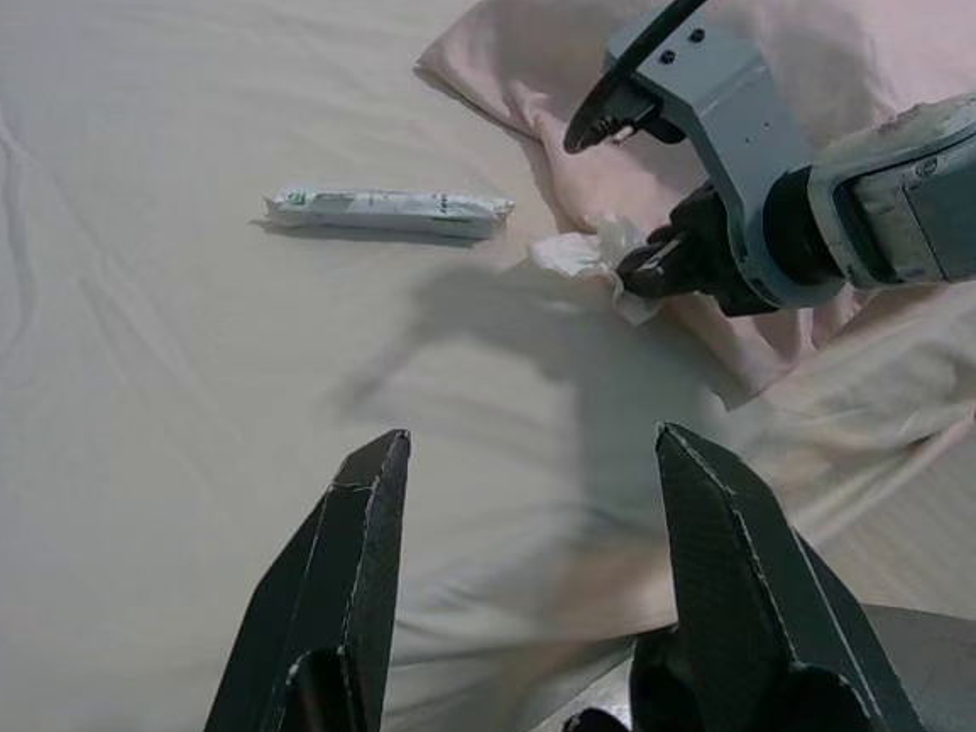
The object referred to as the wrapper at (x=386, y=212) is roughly 14.1 centimeters long.
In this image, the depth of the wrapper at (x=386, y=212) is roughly 40.7 centimeters.
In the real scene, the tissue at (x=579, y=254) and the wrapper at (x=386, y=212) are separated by 11.4 centimeters, point to point.
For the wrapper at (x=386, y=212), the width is 2.4 centimeters.
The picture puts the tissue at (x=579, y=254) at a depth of 38.5 centimeters.
